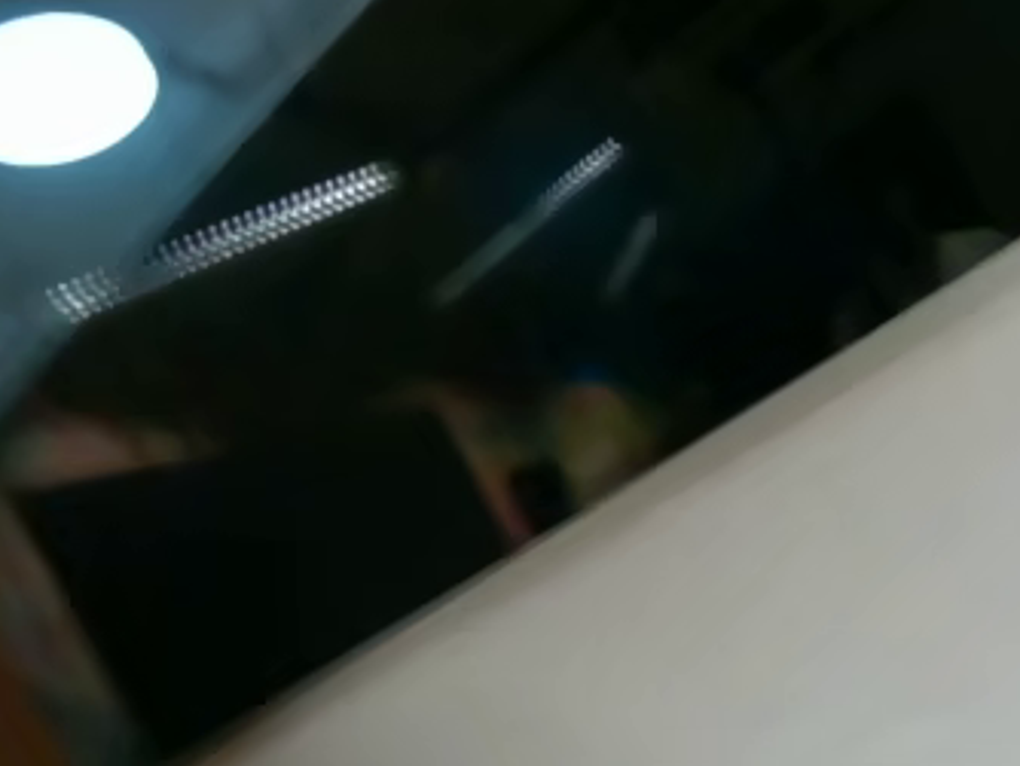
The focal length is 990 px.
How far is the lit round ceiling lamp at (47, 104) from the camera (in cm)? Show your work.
Real span ≈ 17.4 cm
Opposite edges: (47, 13), (47, 166)
Span in pixels = 166 - 13 = 153 px
Depth = focal length × real span / span in pixels = 990 × 17.4 / 153 = 112.6 cm
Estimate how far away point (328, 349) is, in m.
1.598
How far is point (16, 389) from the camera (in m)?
1.879
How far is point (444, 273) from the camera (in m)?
1.490
